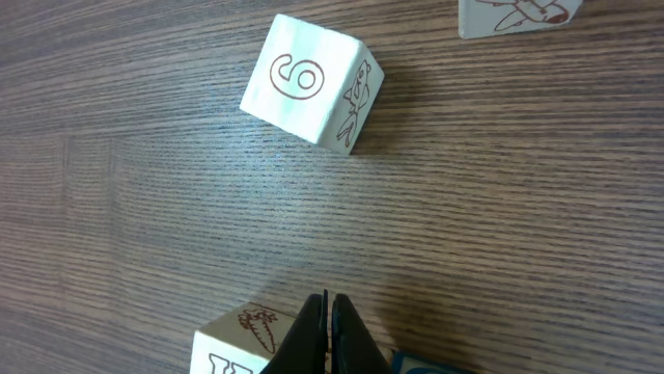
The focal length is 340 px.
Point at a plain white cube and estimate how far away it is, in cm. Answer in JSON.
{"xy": [316, 77], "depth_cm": 9.2}
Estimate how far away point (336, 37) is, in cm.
9.0
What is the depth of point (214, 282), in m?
0.142
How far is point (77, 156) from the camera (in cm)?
17.6
